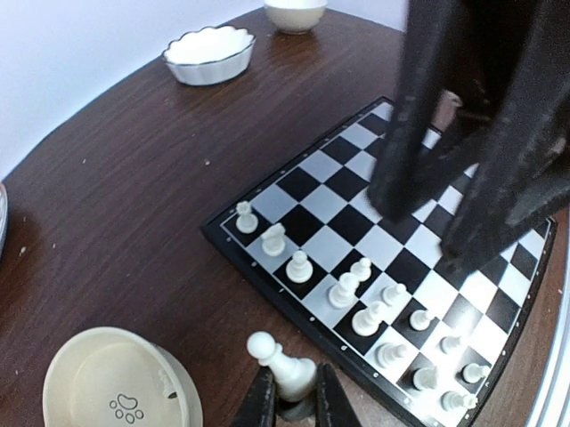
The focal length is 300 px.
Q1. What's the camera depth reading for pixel [138, 108], in meters? No need to be exact. Just the number.
A1. 0.37

Q2. Depth check: is pixel [330, 22] in front of pixel [328, 295] from the camera's point of view?
A2. no

Q3. From this vantage point, how far off is pixel [200, 116], in meters? No need to be exact. Just the number.
A3. 0.36

Q4. Kindly provide the distance between pixel [229, 277] and pixel [404, 46]. Give it in meters. No need to be exact. Just the number.
A4. 0.22

Q5. I need to know which is nearer the camera, pixel [492, 314] or pixel [404, 46].
A5. pixel [404, 46]

Q6. Depth reading at pixel [229, 277], in meters? No need to be exact. Just the number.
A6. 0.25

Q7. Distance between pixel [330, 22] and pixel [328, 295] please
Give it in meters. No need to be exact. Just the number.
A7. 0.56

